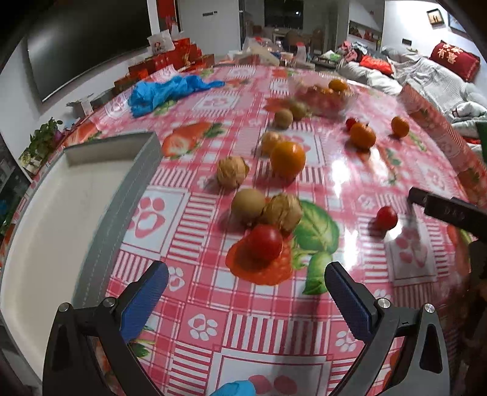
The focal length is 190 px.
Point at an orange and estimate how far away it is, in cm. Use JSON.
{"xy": [288, 159], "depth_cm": 15.6}
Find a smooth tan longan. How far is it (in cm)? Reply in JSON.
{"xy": [248, 203], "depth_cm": 13.5}
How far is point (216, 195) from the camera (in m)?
0.167
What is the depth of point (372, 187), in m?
0.168
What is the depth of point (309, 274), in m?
0.122
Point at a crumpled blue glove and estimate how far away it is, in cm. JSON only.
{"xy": [164, 91], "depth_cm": 30.0}
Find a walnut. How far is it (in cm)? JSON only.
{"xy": [283, 212], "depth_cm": 12.8}
